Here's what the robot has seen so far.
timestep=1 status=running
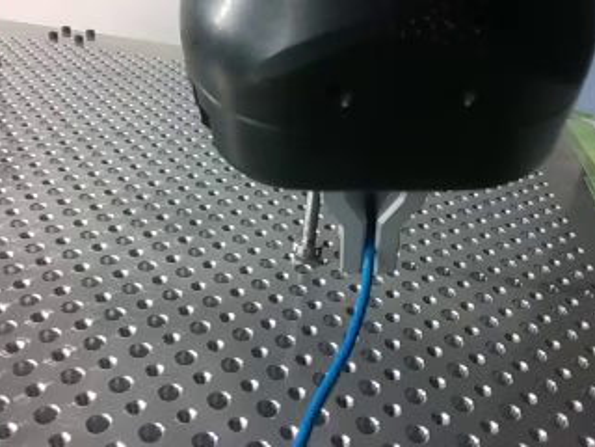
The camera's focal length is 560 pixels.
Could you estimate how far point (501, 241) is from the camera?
0.359m.
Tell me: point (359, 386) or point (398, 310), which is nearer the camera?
Point (359, 386).
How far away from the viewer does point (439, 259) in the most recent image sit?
0.331m.
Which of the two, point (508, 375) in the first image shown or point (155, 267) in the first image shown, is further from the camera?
Point (155, 267) in the first image shown.
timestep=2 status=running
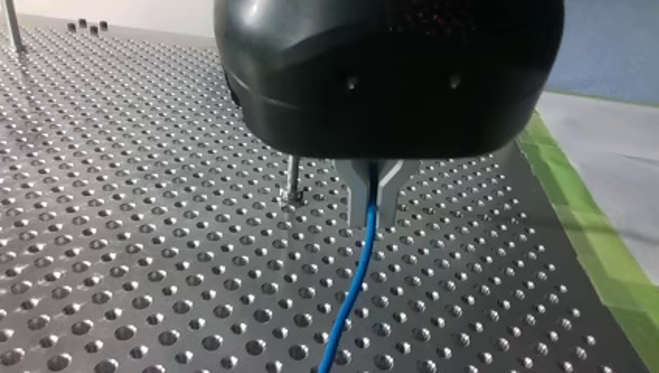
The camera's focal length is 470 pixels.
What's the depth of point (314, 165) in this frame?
0.383m.
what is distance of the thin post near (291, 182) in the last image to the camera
0.328m.
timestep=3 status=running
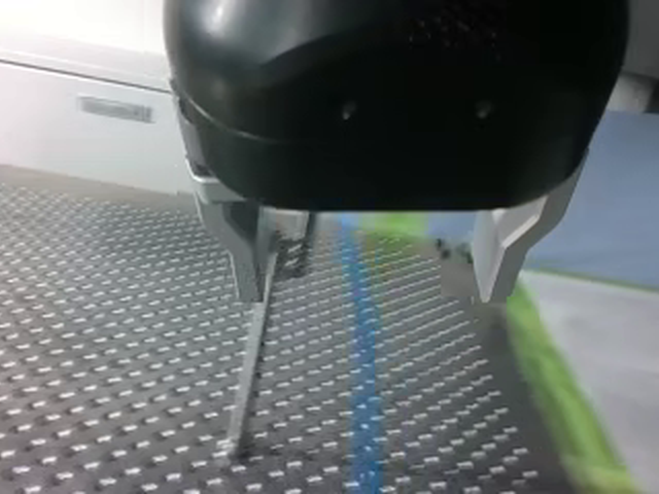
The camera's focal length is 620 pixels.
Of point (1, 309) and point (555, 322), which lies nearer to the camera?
Point (1, 309).
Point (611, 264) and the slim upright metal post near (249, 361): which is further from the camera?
Point (611, 264).
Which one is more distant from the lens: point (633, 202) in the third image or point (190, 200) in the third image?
Point (633, 202) in the third image.
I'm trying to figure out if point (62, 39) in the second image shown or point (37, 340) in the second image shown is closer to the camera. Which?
Point (37, 340) in the second image shown.
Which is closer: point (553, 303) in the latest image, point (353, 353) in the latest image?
Point (353, 353) in the latest image.
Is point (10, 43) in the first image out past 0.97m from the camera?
No.
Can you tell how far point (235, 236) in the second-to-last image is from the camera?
0.289m.
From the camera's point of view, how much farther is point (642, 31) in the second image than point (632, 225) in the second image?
0.484m.
